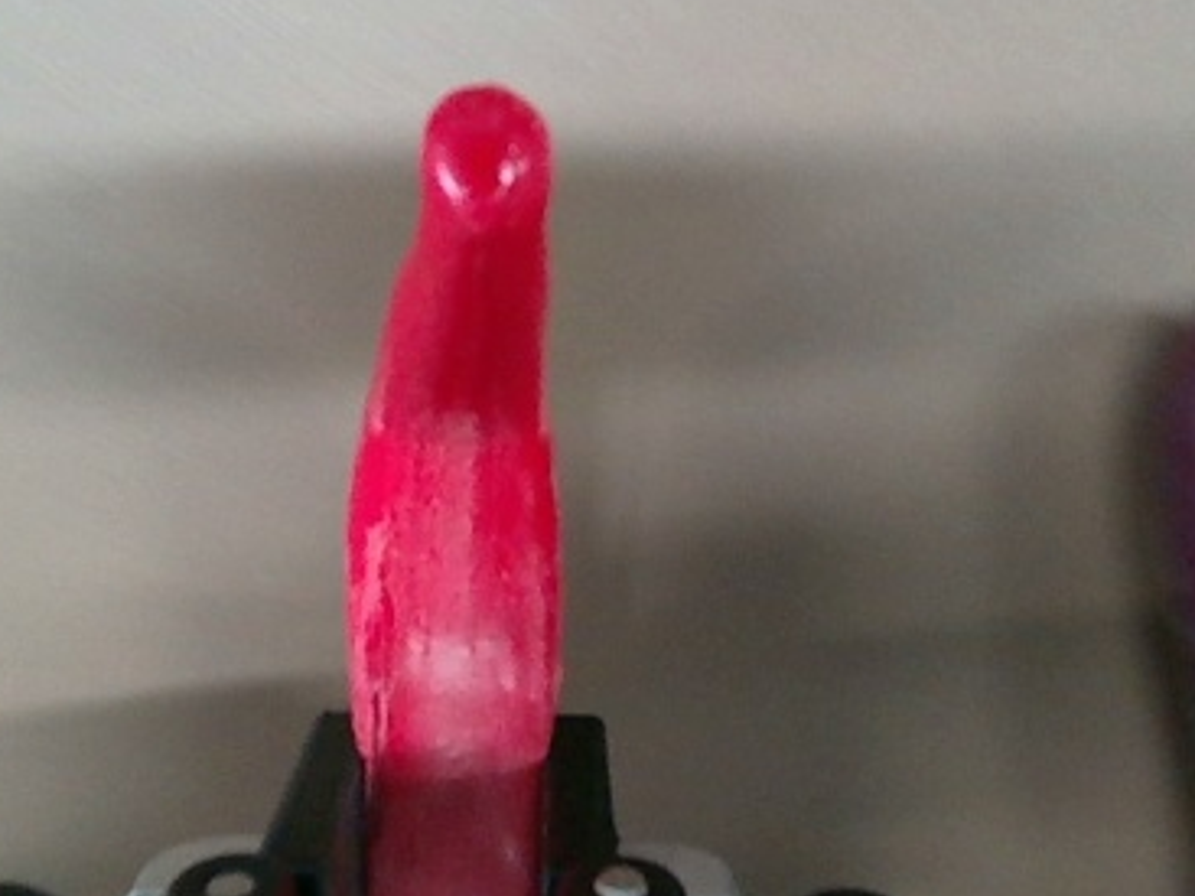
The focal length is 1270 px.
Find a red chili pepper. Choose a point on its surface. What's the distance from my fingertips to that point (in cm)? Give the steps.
Where the fingertips would meet: pixel (455, 791), depth ≈ 16.4 cm
Red chili pepper: pixel (454, 519), depth ≈ 13.1 cm
Ahead = object depth − fingertip depth = 13.1 − 16.4 = -3.3 cm
Right of the fingertips ≈ 0.2 cm
Down from the fingertips ≈ -4.1 cm
Straight-line distance = √(ahead² + right² + down²) = √((-3.3)² + 0.2² + (-4.1)²) = 5.3 cm
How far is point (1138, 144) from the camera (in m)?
0.168
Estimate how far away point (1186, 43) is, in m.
0.166
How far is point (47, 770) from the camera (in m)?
0.173
